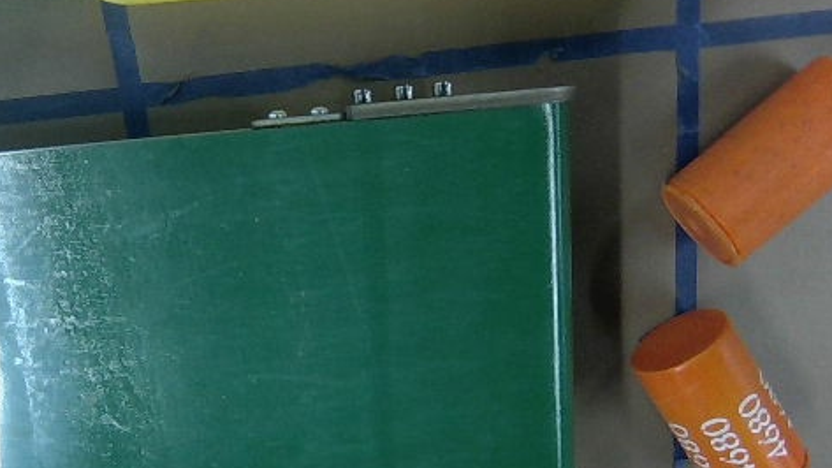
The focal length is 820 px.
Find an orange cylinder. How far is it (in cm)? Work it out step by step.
Pixel: (706, 384)
Edges: (675, 437), (766, 381)
Apparent size = sqrt((766 - 675)^2 + (437 - 381)^2) = 107 px
Actual size ≈ 4.5 cm
Depth = focal length * actual size / apparent size = 820 * 4.5 / 107 = 34.5 cm
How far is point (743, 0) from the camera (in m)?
0.342
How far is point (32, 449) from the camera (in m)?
0.318
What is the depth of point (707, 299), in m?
0.381
